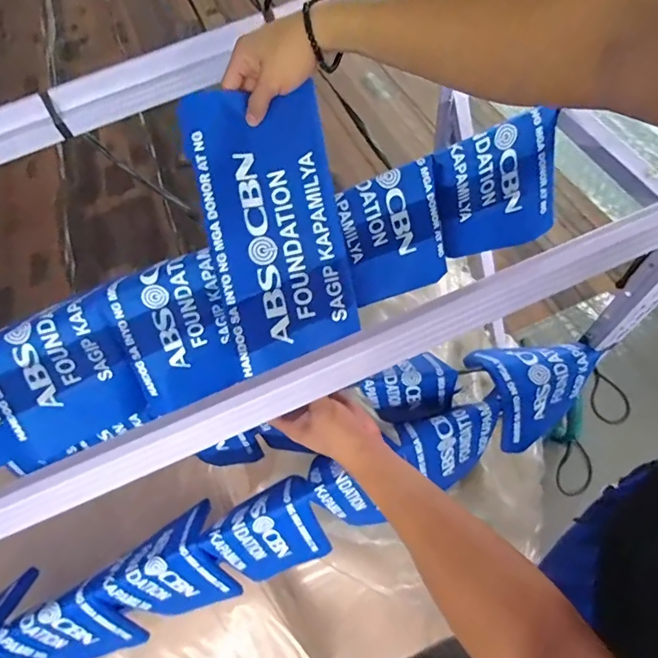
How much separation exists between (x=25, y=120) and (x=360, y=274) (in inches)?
18.42

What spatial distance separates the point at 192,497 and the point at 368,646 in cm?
54.2

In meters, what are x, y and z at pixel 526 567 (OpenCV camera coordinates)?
(0.174, 0.210, 0.384)

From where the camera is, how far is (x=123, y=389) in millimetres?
559

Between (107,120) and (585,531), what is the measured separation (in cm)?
82.5

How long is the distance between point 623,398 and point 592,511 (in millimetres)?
906

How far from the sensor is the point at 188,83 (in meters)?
0.579

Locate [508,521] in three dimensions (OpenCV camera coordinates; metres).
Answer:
(0.348, 0.374, 0.845)

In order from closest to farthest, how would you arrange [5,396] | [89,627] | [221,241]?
[221,241], [5,396], [89,627]

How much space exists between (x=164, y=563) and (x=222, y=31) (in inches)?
28.57

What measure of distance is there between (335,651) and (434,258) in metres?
0.905

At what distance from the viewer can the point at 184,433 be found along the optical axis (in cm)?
35.4

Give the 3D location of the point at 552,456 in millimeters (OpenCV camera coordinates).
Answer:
(628, 357, 1222)

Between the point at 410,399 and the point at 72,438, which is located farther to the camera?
the point at 410,399

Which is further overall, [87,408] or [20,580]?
[20,580]

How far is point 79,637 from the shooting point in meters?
0.636

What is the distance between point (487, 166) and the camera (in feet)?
1.824

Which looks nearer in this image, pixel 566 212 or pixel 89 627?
pixel 89 627

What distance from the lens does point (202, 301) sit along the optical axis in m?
0.537

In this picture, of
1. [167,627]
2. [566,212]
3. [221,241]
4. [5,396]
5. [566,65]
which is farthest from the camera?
[566,212]

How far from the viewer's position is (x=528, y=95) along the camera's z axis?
1.126ft

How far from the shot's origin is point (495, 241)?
0.631 meters

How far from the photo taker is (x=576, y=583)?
0.535 meters
